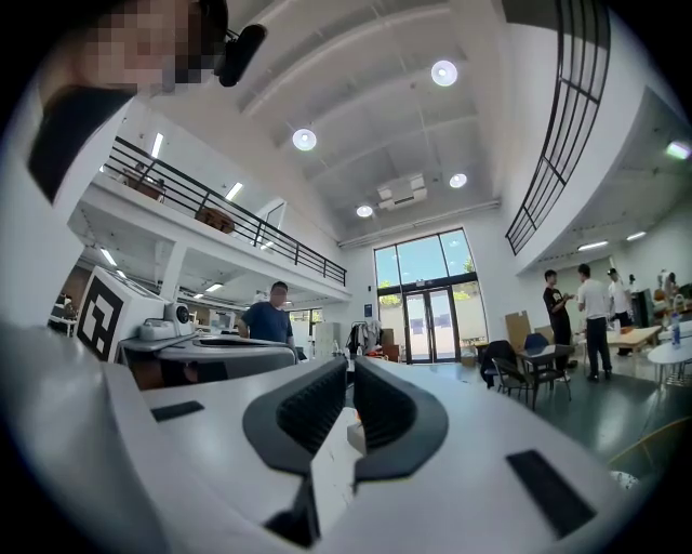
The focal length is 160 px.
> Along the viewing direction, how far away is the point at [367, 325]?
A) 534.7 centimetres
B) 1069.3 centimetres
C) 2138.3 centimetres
A
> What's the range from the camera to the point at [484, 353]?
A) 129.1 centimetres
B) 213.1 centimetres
B
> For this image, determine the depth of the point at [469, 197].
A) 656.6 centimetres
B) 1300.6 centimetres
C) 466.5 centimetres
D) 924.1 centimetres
C
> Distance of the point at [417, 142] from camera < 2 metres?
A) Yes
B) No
B
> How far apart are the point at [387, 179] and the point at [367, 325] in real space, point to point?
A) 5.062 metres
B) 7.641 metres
A
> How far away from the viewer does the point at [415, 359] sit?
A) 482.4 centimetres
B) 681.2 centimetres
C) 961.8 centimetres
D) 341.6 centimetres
A
